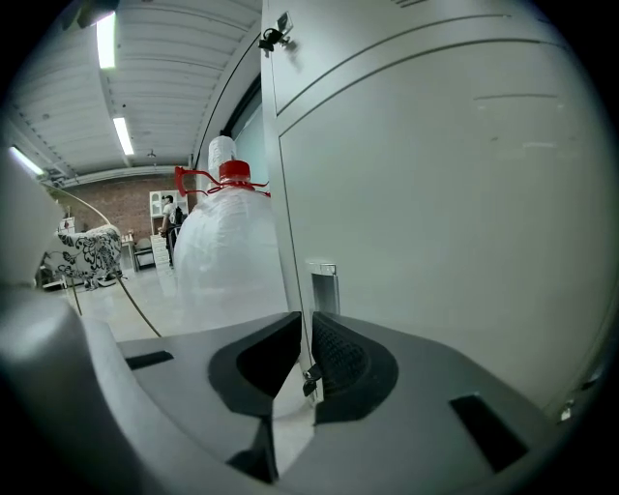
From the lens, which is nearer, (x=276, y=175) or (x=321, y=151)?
(x=321, y=151)

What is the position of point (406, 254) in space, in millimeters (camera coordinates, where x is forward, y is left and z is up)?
(86, -65, -7)

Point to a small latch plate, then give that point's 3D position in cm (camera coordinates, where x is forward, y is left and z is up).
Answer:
(324, 284), at (14.3, -1.6, -4.0)

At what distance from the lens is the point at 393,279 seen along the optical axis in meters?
0.10

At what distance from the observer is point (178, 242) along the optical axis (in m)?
0.18

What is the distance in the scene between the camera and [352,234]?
113 mm

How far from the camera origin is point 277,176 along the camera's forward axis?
0.537 ft

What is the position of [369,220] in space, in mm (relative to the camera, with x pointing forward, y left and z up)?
(100, -44, 17)

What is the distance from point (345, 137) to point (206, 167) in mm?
4248

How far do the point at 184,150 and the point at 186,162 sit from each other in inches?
19.67

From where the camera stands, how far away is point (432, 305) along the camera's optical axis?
77 millimetres

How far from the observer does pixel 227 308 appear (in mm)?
176

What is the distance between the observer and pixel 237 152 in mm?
1989

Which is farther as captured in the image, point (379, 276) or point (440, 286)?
point (379, 276)

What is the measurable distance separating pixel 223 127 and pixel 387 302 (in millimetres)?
3664

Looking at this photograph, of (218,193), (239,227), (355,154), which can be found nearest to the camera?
(355,154)

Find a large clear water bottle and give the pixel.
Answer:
[227, 251]

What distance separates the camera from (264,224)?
196 mm

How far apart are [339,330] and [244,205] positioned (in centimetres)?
19.7
